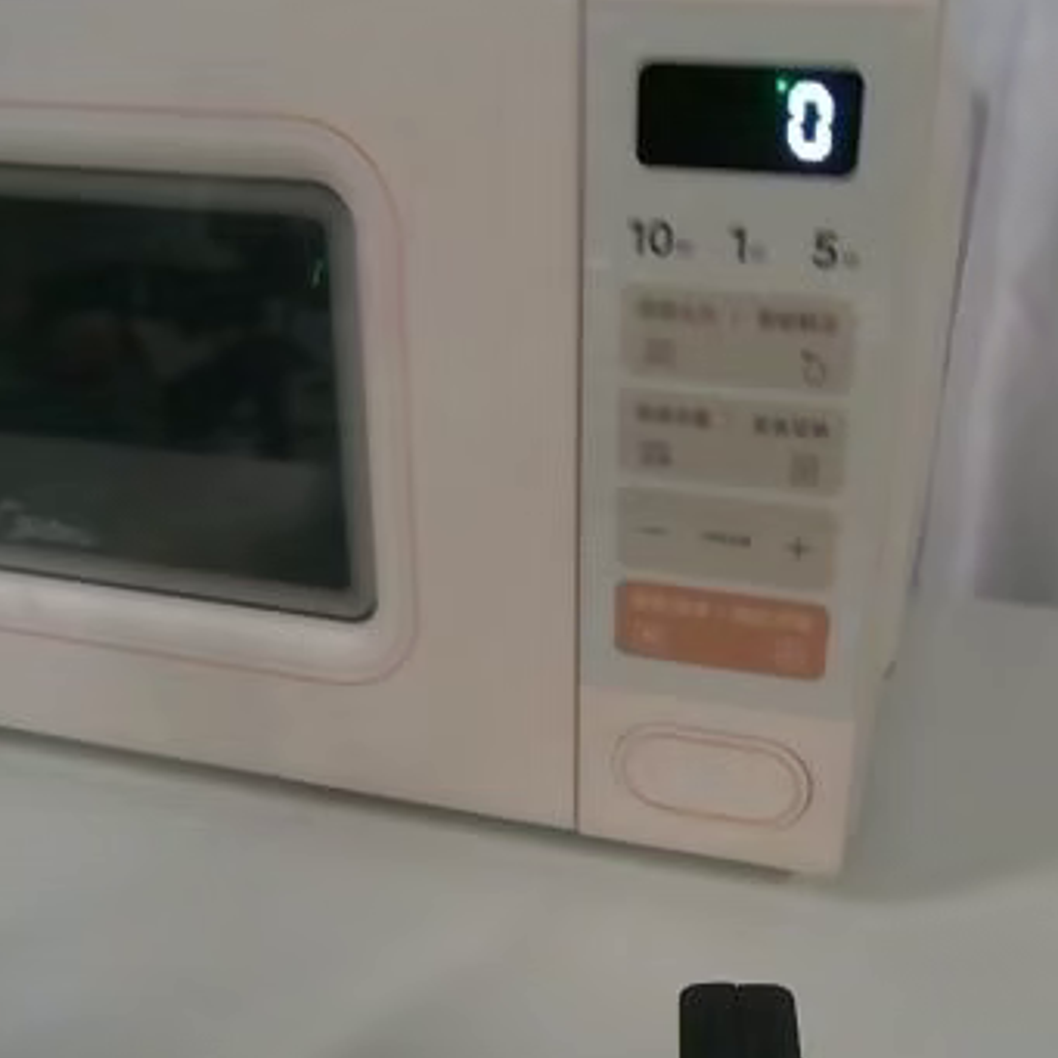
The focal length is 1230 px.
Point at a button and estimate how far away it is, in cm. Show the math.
Pixel: (715, 771)
Opposite edges: (612, 763), (812, 788)
Size in the image = √((812 − 612)² + (788 − 763)²) = 202 px
Actual size ≈ 5.7 cm
Distance = focal length × actual size ÷ size in the image = 1230 × 5.7 ÷ 202 = 34.7 cm
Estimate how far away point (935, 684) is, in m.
0.488
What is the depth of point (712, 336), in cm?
29.6
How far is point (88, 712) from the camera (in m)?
0.394
